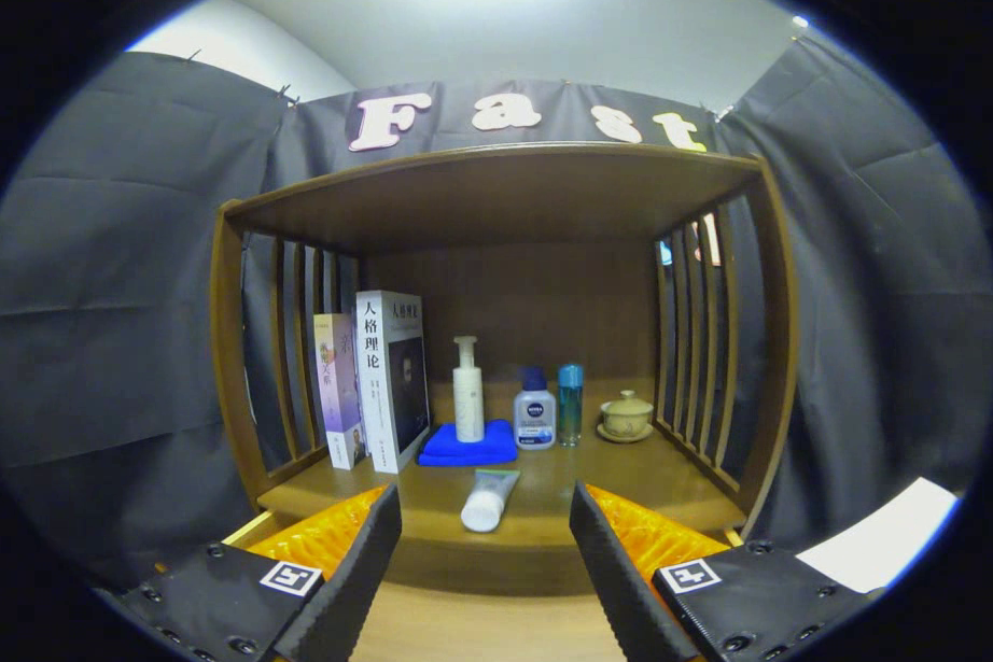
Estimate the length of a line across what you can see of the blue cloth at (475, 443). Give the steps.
Real size ≈ 12.9 cm
Edge pixels: (422, 448), (513, 440)
Size in the image = sqrt((513 - 422)^2 + (448 - 440)^2) = 91 px
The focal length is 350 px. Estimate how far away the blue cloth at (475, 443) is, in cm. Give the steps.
Distance from the camera = focal length * real size / size in the image = 350 * 12.9 / 91 = 49.6 cm
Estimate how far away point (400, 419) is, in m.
0.45
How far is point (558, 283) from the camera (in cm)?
57.5
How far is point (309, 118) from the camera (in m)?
0.88
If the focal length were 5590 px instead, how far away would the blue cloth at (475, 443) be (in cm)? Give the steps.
Distance from the camera = focal length * real size / size in the image = 5590 * 12.9 / 91 = 792.4 cm
